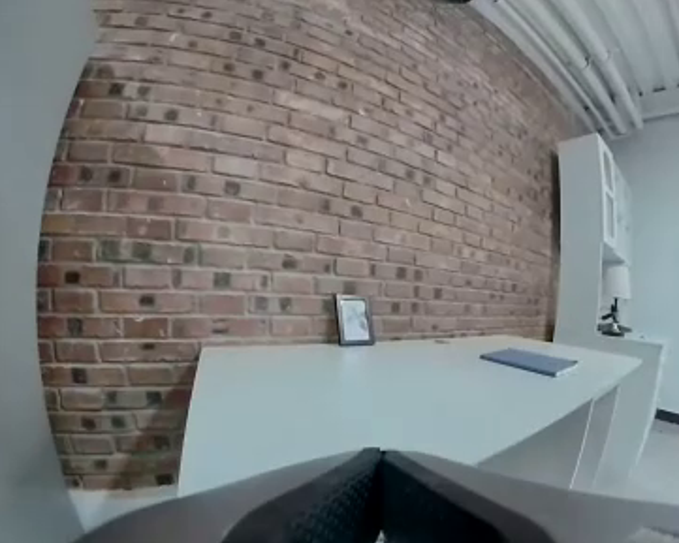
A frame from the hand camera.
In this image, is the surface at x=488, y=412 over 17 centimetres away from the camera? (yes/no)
yes

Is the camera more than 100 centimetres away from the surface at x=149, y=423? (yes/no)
no

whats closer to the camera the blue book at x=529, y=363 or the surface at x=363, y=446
the surface at x=363, y=446

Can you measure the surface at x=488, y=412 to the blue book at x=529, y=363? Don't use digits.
thirty-two centimetres

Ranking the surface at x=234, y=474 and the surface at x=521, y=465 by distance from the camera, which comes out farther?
the surface at x=521, y=465

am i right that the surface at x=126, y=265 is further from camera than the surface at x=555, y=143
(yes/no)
no

